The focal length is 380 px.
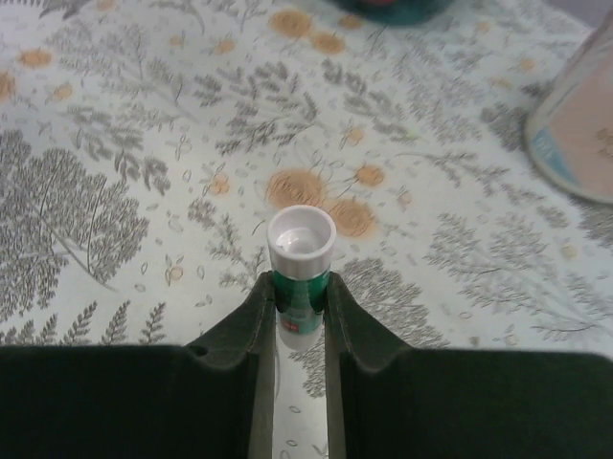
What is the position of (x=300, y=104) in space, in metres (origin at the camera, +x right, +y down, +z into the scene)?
(-0.005, -0.101, 0.294)

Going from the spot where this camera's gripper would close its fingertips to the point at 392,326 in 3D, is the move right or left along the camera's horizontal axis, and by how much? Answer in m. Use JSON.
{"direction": "right", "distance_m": 0.051}

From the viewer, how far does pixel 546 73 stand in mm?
340

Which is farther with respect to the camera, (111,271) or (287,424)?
(111,271)

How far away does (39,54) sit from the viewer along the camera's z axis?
29.4cm

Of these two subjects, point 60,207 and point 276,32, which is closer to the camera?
point 60,207

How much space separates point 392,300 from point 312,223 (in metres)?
0.133

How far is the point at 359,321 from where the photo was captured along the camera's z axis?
9.4cm

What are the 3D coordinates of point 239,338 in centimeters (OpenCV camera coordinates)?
(-1.5, 2.4, 8.4)

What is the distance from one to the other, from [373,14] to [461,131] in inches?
5.80

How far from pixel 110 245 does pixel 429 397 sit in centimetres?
23.4

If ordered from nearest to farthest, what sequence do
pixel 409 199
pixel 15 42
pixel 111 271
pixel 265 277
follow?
pixel 265 277, pixel 111 271, pixel 409 199, pixel 15 42

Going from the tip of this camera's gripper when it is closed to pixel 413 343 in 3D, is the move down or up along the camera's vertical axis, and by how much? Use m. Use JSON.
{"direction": "down", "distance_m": 0.045}

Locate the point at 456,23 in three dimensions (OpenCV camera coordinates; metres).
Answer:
(0.146, -0.205, 0.363)

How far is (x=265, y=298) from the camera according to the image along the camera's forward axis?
11.2cm

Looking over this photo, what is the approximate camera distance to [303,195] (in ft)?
0.839

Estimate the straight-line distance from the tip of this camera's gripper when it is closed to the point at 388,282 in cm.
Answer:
9.8

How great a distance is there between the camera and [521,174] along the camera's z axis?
0.282 meters

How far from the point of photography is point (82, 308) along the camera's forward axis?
0.683 feet

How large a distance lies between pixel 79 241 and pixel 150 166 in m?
0.066

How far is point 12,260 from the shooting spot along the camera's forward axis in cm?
21.7

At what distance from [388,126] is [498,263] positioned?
0.129 meters

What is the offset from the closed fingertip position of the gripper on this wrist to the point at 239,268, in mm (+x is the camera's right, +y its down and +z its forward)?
(-39, 2, 78)

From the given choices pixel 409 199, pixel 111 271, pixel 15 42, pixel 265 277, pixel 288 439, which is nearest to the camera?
pixel 265 277

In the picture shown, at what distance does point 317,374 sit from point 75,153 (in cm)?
27.0

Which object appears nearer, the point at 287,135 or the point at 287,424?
the point at 287,424

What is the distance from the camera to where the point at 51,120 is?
26.5 cm
